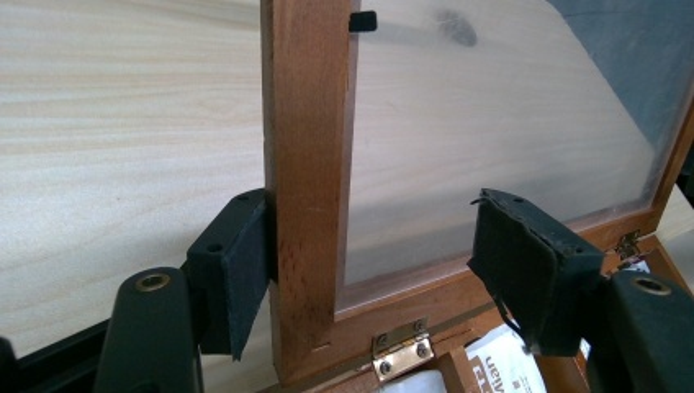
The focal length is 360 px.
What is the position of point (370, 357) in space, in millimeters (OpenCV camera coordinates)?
(8, 53, 118)

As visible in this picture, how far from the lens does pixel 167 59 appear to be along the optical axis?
190mm

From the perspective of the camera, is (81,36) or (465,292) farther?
(81,36)

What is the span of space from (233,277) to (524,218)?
6.7 cm

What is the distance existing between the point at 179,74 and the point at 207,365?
14.6cm

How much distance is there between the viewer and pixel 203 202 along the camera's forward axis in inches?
6.54

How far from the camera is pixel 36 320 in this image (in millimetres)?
123

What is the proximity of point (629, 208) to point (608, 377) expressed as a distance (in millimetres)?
203

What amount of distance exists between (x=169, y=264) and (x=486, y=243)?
0.125 meters

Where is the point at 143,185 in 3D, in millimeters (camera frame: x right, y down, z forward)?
(-91, -5, 157)

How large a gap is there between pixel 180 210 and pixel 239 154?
42 mm

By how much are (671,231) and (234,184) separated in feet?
1.394

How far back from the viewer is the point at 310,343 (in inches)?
3.56

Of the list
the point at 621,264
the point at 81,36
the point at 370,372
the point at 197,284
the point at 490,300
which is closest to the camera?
the point at 197,284

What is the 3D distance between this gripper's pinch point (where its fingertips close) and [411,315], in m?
0.042

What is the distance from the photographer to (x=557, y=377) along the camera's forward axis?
0.507 feet

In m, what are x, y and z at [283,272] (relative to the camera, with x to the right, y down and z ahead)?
(-0.015, 0.018, 0.083)

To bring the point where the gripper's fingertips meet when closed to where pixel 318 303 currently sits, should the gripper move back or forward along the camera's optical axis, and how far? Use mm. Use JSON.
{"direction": "back", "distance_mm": 24}

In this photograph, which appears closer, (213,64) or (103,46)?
(103,46)

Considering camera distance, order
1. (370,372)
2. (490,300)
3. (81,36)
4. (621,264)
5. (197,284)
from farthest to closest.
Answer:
(621,264), (81,36), (490,300), (370,372), (197,284)

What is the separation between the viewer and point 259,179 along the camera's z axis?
0.184 meters

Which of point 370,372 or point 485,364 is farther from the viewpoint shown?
point 485,364

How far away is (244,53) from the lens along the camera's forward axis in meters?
0.215

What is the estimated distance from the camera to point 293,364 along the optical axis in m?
0.089

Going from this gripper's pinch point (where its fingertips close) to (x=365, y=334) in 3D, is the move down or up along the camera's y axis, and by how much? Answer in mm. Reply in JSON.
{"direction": "down", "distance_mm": 39}

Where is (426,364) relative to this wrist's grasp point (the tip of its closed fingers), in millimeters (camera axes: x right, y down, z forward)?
(20, 55, 17)

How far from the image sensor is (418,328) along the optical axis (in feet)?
0.425
